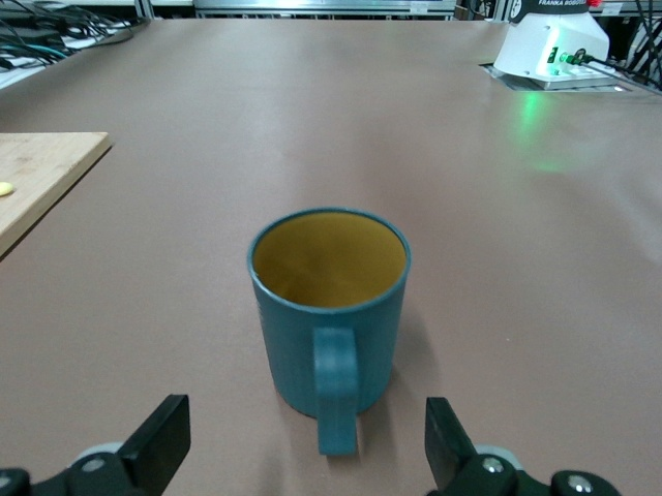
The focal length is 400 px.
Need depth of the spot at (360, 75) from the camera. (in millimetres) That's 801 mm.
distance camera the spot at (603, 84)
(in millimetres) It's about 748 mm away.
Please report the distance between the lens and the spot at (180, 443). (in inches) 5.6 in, roughly.
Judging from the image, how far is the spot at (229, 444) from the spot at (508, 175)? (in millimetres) 414 mm or so.
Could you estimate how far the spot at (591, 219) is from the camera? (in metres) I'd say 0.398 m.
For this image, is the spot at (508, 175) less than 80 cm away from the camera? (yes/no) yes
